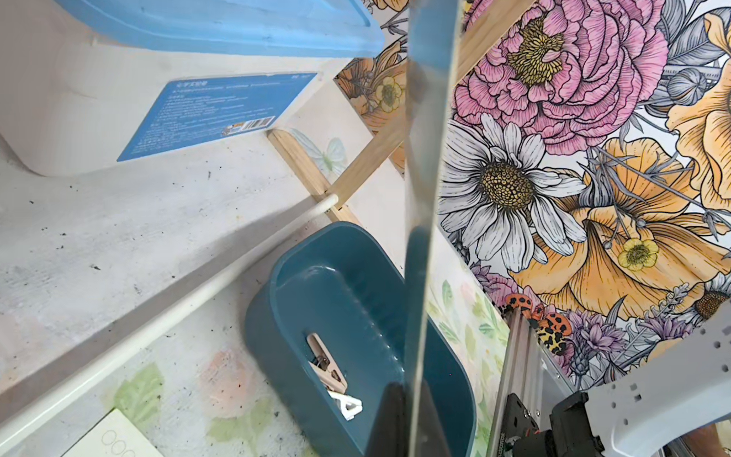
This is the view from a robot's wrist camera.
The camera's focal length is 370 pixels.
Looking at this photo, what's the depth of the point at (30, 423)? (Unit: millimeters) 227 mm or so.
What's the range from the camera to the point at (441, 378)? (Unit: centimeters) Its depth is about 42.6 cm.
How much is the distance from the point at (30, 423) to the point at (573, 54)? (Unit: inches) Close to 28.5 in.
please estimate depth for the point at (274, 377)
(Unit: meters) About 0.329 m.
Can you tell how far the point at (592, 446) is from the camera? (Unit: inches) It's roughly 15.0 in from the lens.
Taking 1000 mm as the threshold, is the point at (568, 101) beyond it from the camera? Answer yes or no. No
